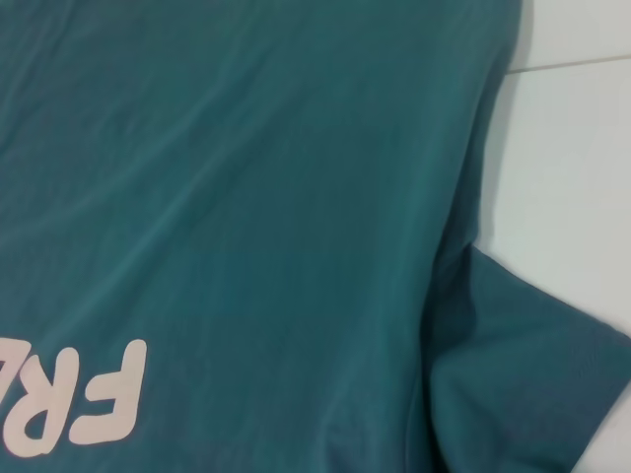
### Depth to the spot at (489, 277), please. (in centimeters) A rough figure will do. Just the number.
24

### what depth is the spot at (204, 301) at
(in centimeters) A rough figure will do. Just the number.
28

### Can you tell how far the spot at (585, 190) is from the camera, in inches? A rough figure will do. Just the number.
10

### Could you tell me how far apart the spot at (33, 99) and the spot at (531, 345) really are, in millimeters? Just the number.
376

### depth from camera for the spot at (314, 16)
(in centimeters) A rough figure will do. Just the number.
38

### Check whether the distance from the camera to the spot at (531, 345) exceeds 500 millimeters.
No.

